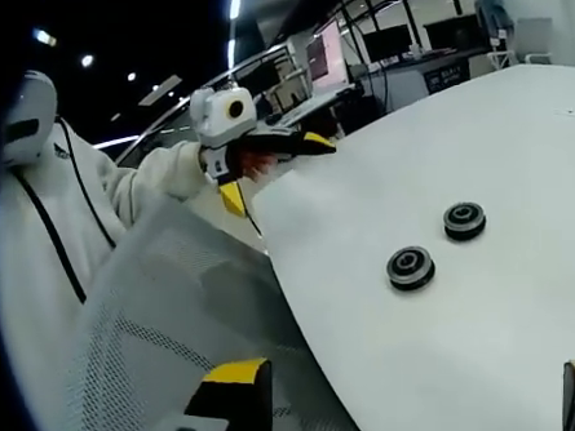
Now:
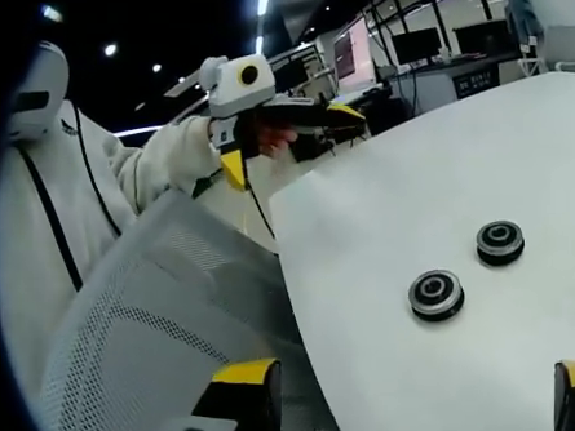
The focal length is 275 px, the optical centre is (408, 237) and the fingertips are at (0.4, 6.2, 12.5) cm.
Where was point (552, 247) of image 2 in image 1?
[512, 223]
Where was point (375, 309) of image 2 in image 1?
[357, 284]
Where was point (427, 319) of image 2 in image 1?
[401, 288]
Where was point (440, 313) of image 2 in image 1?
[413, 282]
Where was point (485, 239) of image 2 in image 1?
[450, 218]
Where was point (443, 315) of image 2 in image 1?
[416, 284]
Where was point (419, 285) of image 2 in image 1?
[395, 260]
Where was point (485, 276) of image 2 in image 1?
[452, 250]
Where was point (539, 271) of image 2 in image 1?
[502, 247]
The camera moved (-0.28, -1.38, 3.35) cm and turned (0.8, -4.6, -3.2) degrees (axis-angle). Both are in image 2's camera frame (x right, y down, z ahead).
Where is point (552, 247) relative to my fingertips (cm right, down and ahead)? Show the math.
Match in image 1: (512, 223)
Lens distortion: too large to triangulate
Estimated depth ≈ 22.9 cm
Right of the camera ≈ 13.3 cm
Down from the camera ≈ 0.9 cm
Offset = (right, down, depth) - fingertips = (13.3, 0.9, 22.9) - (0.4, 6.2, 12.5) = (12.9, -5.3, 10.4) cm
Between the fingers? no
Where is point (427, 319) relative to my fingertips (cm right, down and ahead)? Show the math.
Match in image 1: (401, 288)
Lens distortion: too large to triangulate
Estimated depth ≈ 20.9 cm
Right of the camera ≈ 1.5 cm
Down from the camera ≈ 6.4 cm
Offset = (right, down, depth) - fingertips = (1.5, 6.4, 20.9) - (0.4, 6.2, 12.5) = (1.1, 0.2, 8.4) cm
Between the fingers? no
